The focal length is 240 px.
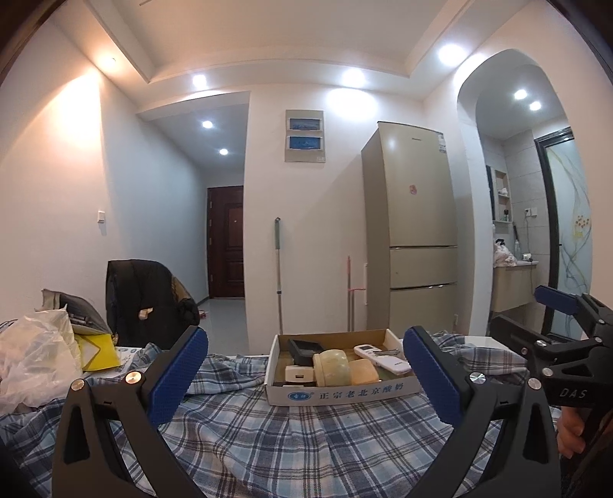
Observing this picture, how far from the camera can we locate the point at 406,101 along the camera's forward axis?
180.2 centimetres

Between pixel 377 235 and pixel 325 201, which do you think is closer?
pixel 377 235

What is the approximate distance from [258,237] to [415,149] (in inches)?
50.49

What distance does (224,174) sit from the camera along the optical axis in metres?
4.207

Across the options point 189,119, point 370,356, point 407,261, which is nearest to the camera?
point 370,356

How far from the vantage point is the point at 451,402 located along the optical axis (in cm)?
6.0

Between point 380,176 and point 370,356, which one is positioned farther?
point 380,176

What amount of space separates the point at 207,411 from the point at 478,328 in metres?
1.978

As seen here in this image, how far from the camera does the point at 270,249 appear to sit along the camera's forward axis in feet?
5.740

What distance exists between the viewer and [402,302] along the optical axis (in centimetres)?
133.6

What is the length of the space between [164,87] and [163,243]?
1887mm

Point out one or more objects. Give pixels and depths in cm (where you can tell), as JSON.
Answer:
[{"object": "yellow block", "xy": [364, 372], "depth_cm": 30.8}, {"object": "yellow packet", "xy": [96, 351]}, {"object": "white adapter", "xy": [300, 375], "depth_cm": 33.1}, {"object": "crumpled plastic bag", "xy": [35, 360]}, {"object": "blue plaid cloth", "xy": [268, 433], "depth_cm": 23.0}, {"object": "dark jacket", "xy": [149, 299], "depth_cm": 119.6}]

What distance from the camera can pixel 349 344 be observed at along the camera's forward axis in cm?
46.8

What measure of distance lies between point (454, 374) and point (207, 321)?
3259 mm

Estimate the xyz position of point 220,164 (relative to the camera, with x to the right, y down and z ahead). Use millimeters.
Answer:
(-1515, -1662, 3750)

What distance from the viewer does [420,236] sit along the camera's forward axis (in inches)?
51.97

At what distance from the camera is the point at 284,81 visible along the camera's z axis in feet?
5.553

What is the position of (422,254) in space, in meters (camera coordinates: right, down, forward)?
(0.710, -0.023, 1.326)
